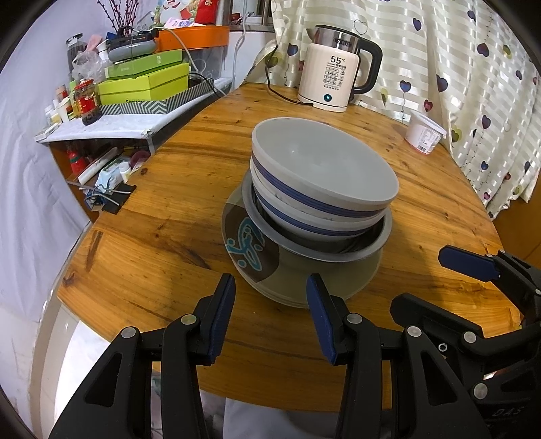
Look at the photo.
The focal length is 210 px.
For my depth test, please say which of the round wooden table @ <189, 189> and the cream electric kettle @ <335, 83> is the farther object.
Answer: the cream electric kettle
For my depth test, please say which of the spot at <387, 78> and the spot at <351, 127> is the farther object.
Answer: the spot at <387, 78>
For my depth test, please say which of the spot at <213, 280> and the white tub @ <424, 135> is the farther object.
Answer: the white tub @ <424, 135>
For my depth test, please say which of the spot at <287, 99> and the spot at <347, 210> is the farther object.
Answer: the spot at <287, 99>
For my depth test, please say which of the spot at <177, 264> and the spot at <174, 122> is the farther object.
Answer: the spot at <174, 122>
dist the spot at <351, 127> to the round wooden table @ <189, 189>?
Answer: 15.1 inches
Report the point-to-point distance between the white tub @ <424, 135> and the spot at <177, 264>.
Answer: 23.1 inches
